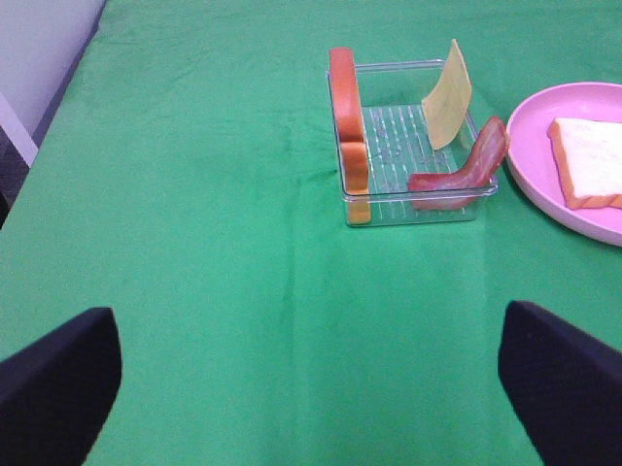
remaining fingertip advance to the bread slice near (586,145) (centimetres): 34.7
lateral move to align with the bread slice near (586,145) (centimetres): right: 26.8
